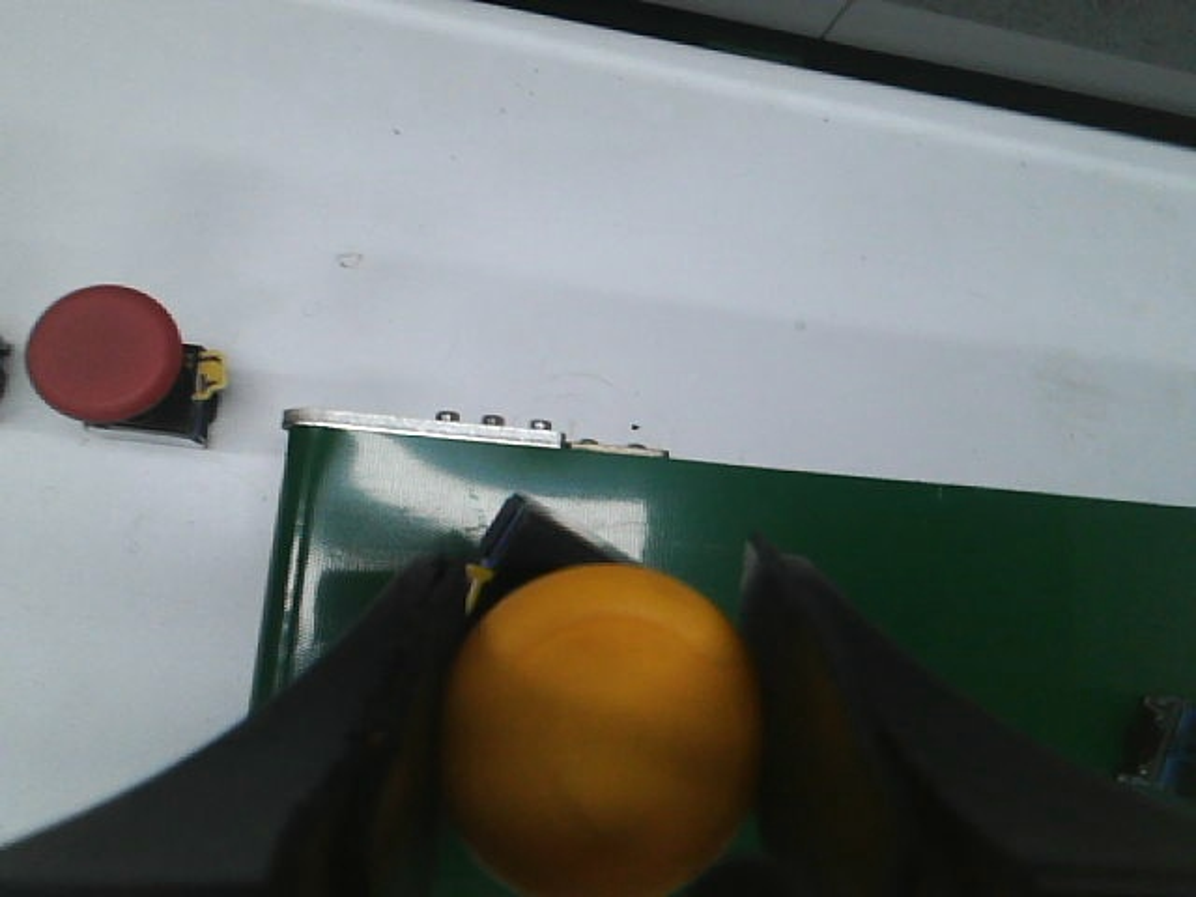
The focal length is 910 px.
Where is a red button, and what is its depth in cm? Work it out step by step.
Pixel: (105, 346)
Edges: (83, 288), (126, 418)
Size in the image = sqrt((126 - 83)**2 + (418 - 288)**2) = 137 px
Real size ~ 3.8 cm
Depth = focal length * real size / size in the image = 910 * 3.8 / 137 = 25.2 cm
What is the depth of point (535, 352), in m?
0.35
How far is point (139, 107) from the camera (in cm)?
33.5
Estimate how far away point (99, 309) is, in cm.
25.3
